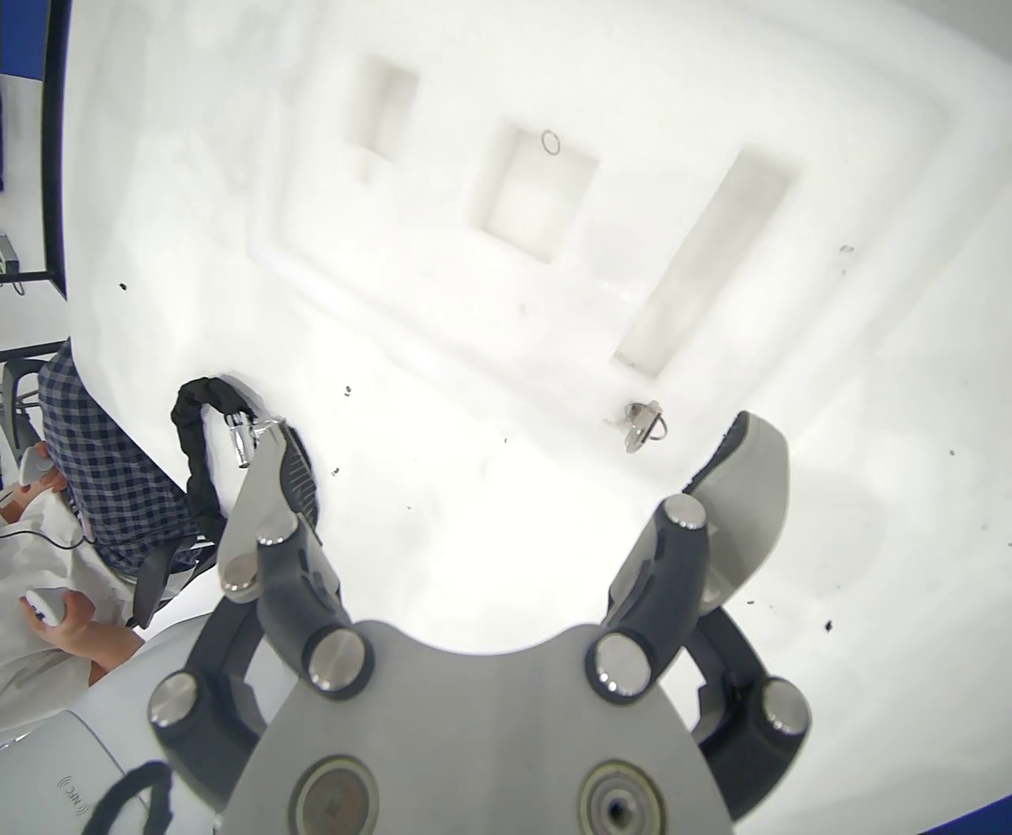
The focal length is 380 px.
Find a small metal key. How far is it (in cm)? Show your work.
Position in the image: (646, 421)
Opposite edges: (642, 402), (646, 442)
Apparent span = sqrt((646 - 642)^2 + (442 - 402)^2) = 40 px
Real span ≈ 1.9 cm
Depth = focal length * real span / apparent span = 380 * 1.9 / 40 = 18.1 cm
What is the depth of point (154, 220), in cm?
33.6
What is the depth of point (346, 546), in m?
0.363
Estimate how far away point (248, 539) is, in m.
0.087
